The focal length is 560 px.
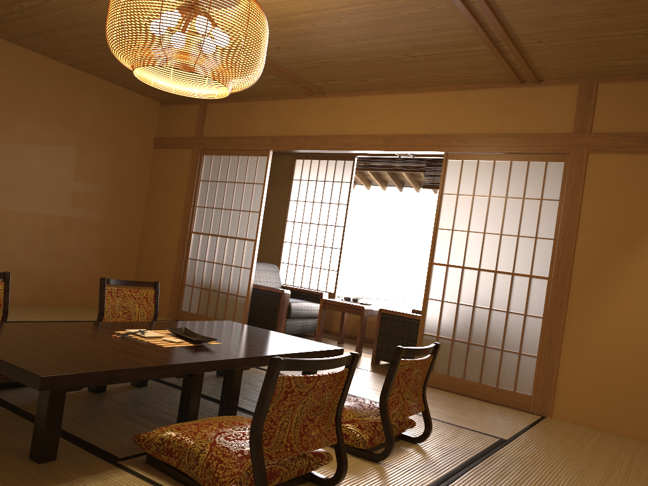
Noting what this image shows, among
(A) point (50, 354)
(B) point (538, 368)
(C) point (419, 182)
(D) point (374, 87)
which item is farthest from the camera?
(C) point (419, 182)

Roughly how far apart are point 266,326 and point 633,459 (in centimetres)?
368

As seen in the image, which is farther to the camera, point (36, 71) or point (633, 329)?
point (36, 71)

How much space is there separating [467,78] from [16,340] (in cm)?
368

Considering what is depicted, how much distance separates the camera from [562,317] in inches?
160

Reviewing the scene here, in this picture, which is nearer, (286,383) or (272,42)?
(286,383)

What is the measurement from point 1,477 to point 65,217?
14.7 ft

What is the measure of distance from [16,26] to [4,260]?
2.16 metres

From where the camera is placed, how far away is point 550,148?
4.22 metres

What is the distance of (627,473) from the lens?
2.97 metres

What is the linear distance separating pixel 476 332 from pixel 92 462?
5516 mm

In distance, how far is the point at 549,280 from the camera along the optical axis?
4.16 metres

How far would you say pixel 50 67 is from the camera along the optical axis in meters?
5.61

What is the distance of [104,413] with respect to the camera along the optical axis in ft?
8.92

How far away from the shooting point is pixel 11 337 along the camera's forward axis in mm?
2449

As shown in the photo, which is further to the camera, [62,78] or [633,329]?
[62,78]

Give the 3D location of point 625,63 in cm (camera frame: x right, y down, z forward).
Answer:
(204, -129, 379)

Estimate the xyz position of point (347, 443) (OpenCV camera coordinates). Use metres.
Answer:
(0.11, 0.89, 2.63)

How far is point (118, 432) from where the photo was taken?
8.18 ft

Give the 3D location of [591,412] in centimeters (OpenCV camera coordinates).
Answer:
(187, 111, 392)

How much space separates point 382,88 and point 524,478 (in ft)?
11.5

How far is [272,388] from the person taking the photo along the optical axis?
72.7 inches

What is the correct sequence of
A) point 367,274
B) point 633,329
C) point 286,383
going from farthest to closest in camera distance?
point 367,274 > point 633,329 > point 286,383
